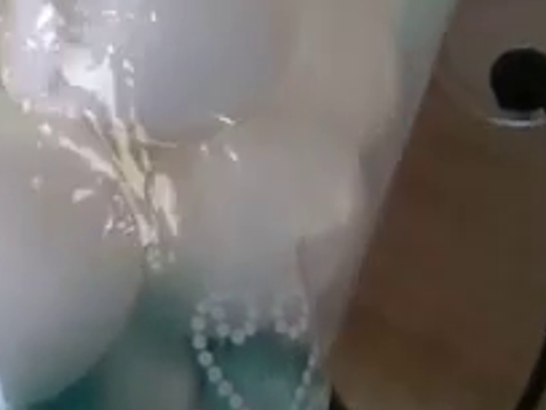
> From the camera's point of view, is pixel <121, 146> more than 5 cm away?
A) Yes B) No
A
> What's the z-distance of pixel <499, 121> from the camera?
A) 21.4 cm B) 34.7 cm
B
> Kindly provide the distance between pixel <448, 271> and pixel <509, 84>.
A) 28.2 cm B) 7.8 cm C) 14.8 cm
B
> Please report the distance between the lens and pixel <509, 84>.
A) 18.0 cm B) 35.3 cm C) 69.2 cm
B
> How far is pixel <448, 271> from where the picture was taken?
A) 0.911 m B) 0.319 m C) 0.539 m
B
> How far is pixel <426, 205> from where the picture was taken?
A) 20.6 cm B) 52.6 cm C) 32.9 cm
C
